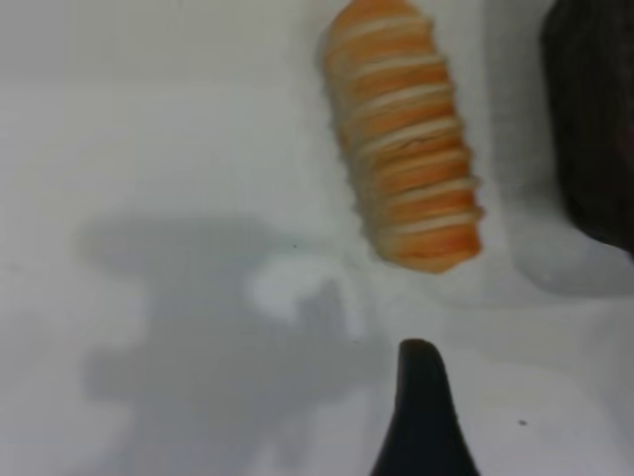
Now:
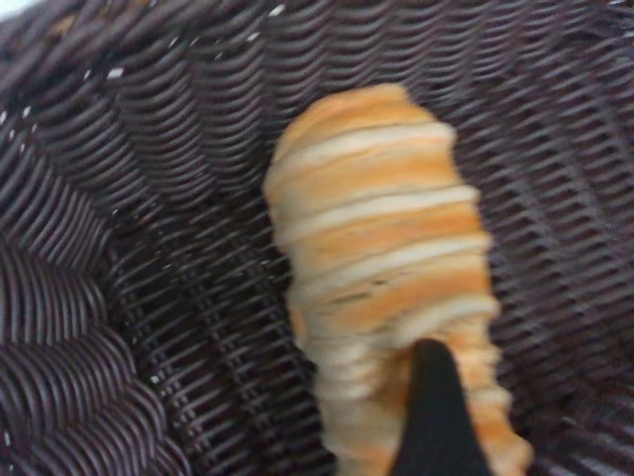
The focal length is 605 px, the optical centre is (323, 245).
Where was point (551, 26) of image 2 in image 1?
out of view
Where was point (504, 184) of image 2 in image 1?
out of view
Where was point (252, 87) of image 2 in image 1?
out of view
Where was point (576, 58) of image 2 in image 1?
out of view
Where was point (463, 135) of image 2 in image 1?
out of view
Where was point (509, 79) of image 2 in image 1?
out of view
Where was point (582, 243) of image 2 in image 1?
out of view
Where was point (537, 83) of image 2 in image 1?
out of view
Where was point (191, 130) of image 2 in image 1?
out of view
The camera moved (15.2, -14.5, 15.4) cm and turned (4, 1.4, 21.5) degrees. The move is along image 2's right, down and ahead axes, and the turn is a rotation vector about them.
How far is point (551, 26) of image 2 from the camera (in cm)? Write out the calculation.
In image 1: out of view, so can't triangulate
Depth: about 24.8 cm
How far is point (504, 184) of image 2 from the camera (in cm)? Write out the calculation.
In image 1: out of view, so can't triangulate
Depth: about 25.1 cm
